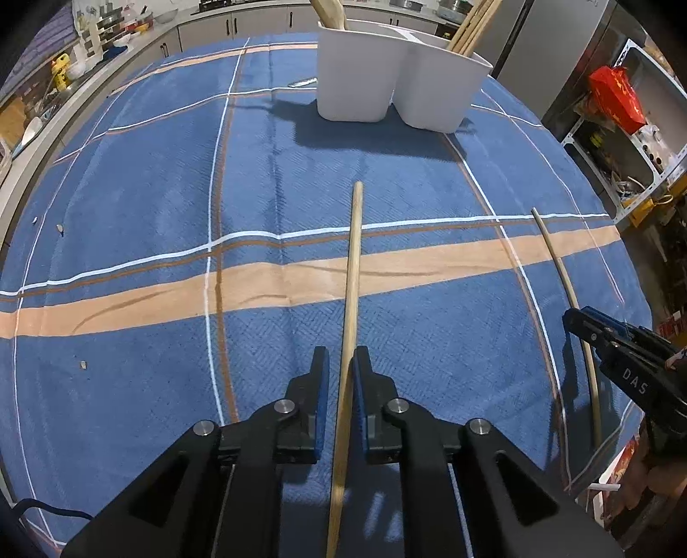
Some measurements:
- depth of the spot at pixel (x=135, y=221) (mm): 149
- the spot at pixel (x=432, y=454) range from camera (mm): 55
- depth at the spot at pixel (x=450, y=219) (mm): 181
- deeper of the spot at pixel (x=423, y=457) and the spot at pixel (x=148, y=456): spot at pixel (x=148, y=456)
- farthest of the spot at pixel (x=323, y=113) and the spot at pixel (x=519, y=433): spot at pixel (x=323, y=113)
